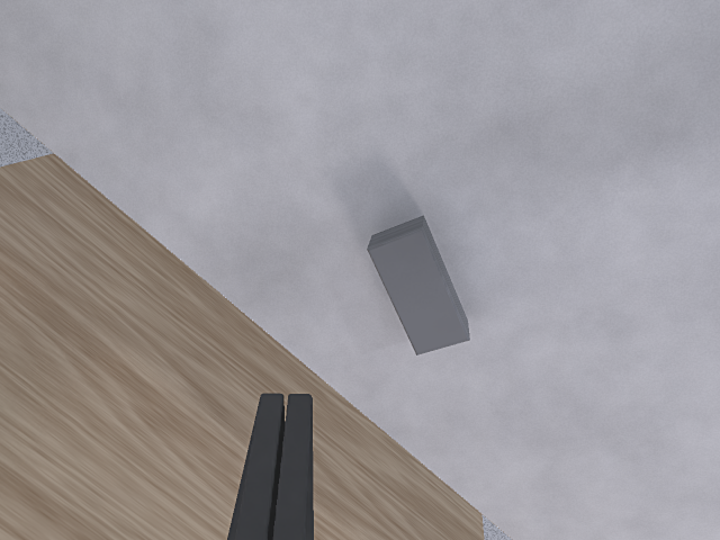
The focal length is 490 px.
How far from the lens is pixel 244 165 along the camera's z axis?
0.837ft

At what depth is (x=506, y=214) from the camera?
0.246m

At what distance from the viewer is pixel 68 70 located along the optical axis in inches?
9.76

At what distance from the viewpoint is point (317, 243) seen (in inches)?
10.50

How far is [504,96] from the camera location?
8.84 inches

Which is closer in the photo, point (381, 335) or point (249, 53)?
point (249, 53)

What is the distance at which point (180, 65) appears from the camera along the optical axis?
0.784ft

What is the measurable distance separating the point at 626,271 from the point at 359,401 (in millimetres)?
165

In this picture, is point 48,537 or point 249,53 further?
point 48,537

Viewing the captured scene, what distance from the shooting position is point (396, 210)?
253 millimetres

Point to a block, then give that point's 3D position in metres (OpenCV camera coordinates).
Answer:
[419, 286], at (0.029, 0.008, 0.243)

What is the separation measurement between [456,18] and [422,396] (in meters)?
0.204

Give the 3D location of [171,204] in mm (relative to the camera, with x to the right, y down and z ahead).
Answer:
(-107, -37, 270)

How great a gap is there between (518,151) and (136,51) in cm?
19.5

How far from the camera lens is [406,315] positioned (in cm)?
25.1

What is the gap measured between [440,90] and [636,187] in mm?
101

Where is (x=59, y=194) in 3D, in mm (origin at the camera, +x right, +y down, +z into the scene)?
(-384, -97, 598)
